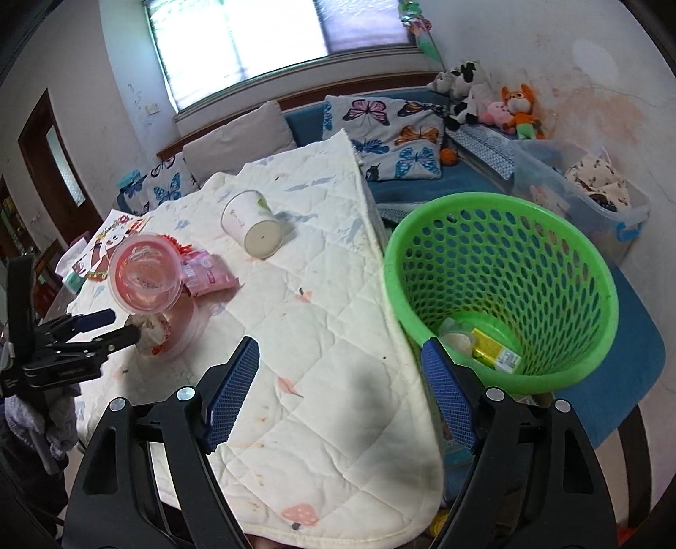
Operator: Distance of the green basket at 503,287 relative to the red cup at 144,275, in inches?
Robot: 20.1 inches
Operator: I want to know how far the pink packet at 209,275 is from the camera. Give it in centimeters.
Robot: 27.8 centimeters
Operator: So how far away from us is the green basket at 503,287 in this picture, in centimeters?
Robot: 37.3 centimeters
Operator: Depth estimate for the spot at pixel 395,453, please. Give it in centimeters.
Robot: 14.0 centimeters
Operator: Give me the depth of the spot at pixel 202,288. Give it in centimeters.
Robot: 25.8 centimeters
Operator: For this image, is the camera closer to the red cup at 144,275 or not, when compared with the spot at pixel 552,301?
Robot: yes
